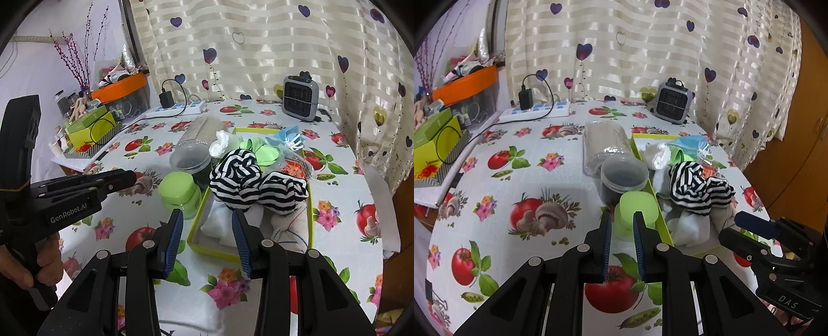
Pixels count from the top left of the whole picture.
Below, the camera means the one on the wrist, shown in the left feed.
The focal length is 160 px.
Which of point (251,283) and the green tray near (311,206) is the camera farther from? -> The green tray near (311,206)
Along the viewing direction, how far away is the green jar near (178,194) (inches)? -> 8.1 inches
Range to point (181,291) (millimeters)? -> 160 millimeters
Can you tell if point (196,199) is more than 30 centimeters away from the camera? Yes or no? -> No
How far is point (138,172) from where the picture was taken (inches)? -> 14.1 inches
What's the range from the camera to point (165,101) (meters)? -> 0.582 meters
